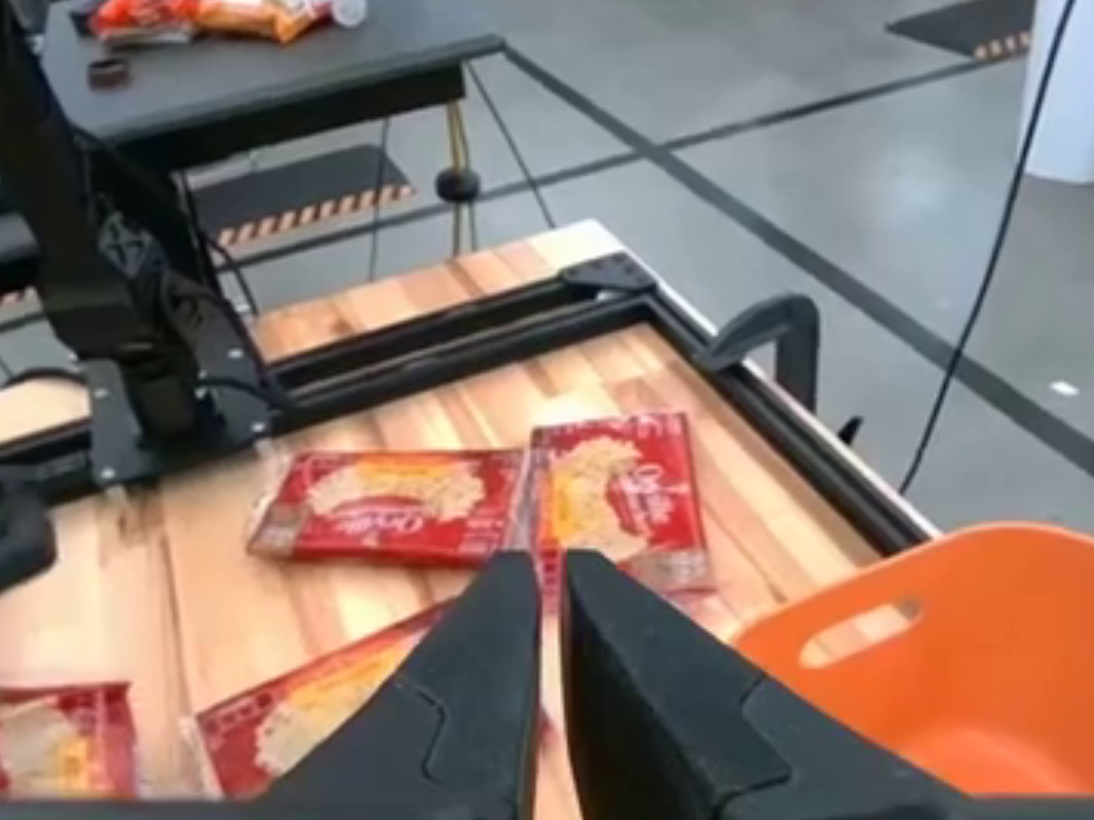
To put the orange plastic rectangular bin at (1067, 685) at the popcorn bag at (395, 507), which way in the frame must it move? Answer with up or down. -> up
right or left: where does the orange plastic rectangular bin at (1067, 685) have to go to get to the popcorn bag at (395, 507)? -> left
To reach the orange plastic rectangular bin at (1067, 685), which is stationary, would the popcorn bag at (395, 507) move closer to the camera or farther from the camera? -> closer
